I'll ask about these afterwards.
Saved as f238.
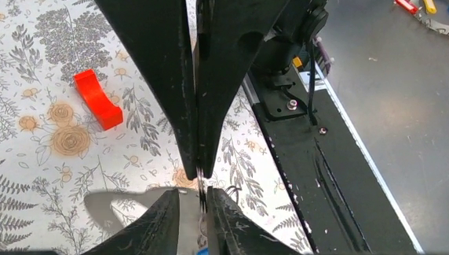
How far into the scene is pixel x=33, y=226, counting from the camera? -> 12.6 inches
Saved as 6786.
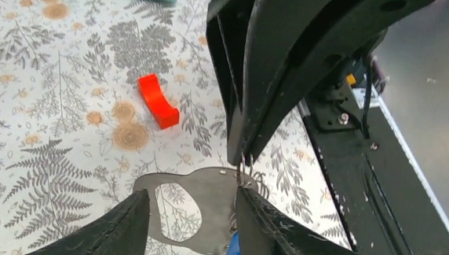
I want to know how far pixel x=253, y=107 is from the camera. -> 6.1 inches
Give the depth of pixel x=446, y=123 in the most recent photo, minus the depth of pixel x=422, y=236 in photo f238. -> 4.1 inches
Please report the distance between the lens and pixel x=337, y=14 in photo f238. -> 24.5 inches
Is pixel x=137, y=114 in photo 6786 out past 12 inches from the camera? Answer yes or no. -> Yes
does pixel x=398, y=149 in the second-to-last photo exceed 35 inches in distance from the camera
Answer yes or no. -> No
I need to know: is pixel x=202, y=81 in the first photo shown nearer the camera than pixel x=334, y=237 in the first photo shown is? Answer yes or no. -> Yes
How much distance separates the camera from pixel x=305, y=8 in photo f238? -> 15.2 inches
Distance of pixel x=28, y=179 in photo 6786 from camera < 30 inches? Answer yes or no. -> Yes
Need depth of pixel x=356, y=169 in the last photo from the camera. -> 17.4 inches
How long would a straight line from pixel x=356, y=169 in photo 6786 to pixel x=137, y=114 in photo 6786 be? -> 11.5 inches
